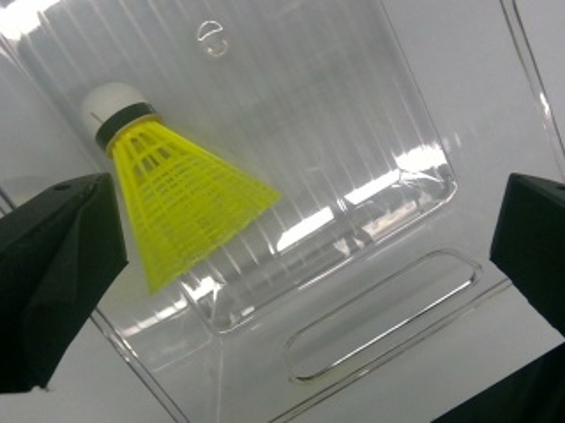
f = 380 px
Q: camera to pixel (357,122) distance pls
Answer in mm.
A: about 199 millimetres
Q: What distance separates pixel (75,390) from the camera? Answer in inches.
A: about 7.3 inches
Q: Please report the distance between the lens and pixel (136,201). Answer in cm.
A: about 16.0 centimetres
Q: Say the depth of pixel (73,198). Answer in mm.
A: about 72 millimetres
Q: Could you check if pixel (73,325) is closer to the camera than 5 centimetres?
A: no
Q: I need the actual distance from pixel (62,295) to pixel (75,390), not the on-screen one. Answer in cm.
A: about 15.3 centimetres
